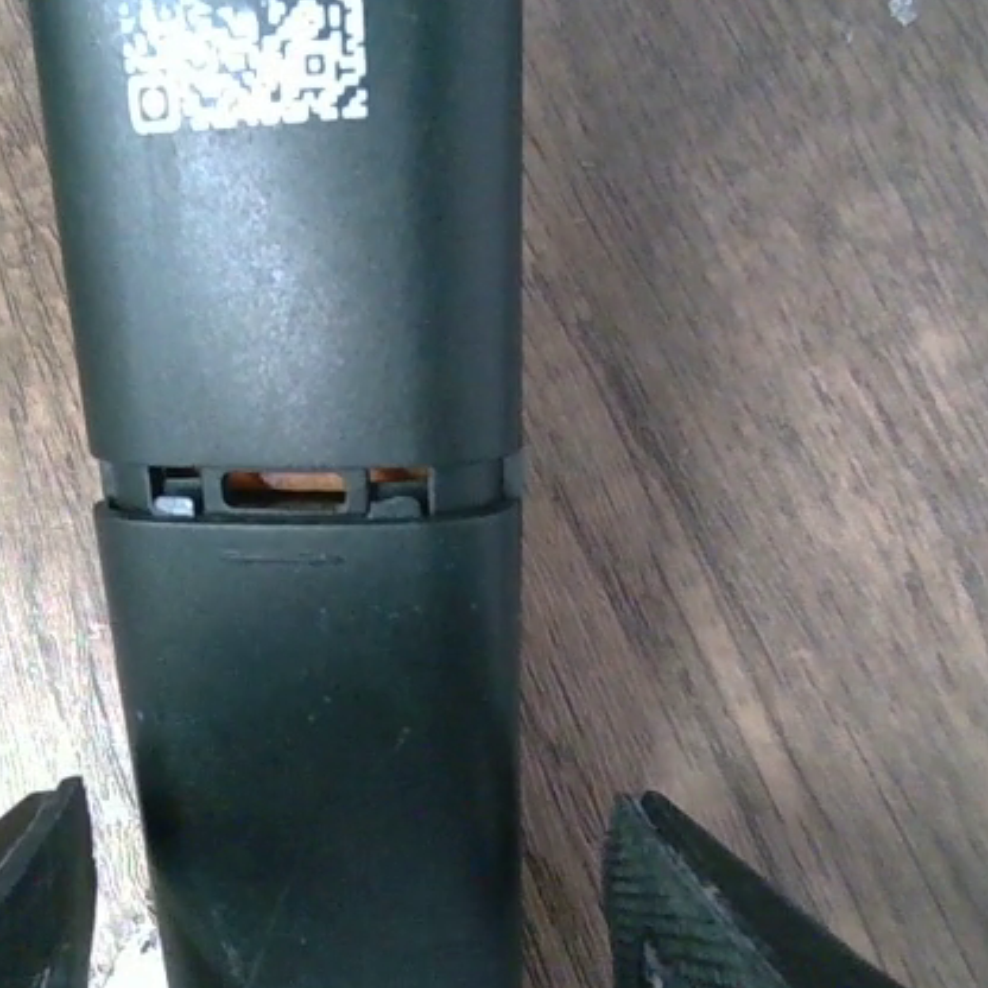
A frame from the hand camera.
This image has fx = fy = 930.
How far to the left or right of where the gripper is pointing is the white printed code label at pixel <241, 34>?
1.1 cm left
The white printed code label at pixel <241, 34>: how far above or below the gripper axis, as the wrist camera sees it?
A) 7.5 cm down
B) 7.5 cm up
B)
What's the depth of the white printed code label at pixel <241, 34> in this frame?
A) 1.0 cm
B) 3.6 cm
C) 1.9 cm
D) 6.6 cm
D)
